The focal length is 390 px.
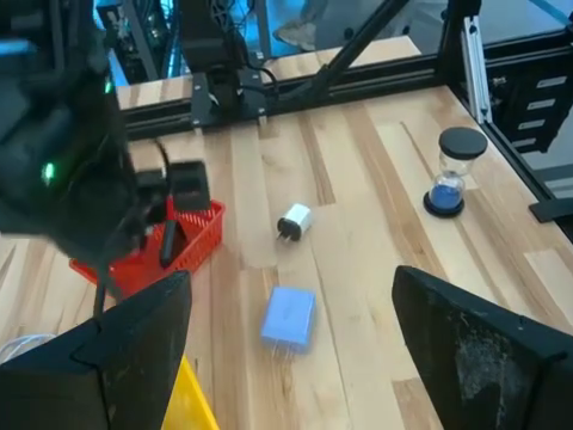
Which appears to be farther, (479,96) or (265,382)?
(479,96)

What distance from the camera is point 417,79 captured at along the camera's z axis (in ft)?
2.109

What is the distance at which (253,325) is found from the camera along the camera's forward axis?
0.402 m

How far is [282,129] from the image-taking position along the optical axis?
61.8 centimetres

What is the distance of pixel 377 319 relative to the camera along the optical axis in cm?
39.4

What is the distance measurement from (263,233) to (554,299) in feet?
1.019

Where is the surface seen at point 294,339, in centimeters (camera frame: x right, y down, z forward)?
(0.7, 11.6, 35.9)

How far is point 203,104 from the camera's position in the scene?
0.645 meters

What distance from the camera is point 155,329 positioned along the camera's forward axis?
0.250ft

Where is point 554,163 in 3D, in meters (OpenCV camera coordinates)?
(1.093, -0.212, 1.644)

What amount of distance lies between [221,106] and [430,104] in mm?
329

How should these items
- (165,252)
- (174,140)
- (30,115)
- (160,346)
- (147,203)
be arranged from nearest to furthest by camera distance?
1. (160,346)
2. (30,115)
3. (147,203)
4. (165,252)
5. (174,140)

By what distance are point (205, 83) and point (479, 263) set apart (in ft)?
1.715

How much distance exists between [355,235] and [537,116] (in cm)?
47.9

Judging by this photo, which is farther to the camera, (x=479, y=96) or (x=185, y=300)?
(x=479, y=96)

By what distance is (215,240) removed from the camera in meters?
0.459

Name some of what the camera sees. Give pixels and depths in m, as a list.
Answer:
- hourglass (454,173): 0.434 m
- light-blue block (290,317): 0.376 m
- small white plug (294,223): 0.451 m

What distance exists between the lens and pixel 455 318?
8.0cm
